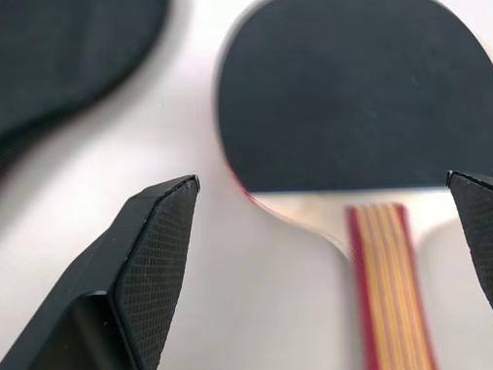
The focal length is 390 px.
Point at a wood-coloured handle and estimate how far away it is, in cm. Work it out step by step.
Location: (397, 345)
Opposite edges: (360, 301), (418, 294)
Size in the image = √((418 − 360)² + (301 − 294)²) = 58 px
Physical size ≈ 2.2 cm
Depth = focal length × physical size ÷ size in the image = 390 × 2.2 ÷ 58 = 14.8 cm
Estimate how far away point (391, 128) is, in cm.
19.2
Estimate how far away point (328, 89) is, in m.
0.20
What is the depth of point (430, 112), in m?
0.20
